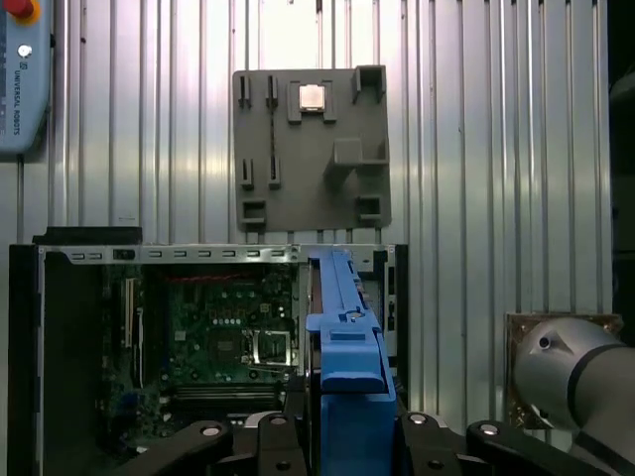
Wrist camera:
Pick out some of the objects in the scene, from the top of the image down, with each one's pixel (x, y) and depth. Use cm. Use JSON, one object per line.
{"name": "silver cpu chip", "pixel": [312, 96], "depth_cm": 51.7}
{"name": "gray plastic tray", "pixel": [312, 150], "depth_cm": 52.8}
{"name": "green motherboard", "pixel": [182, 346], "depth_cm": 50.6}
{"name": "blue plastic bracket", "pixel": [358, 397], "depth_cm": 11.6}

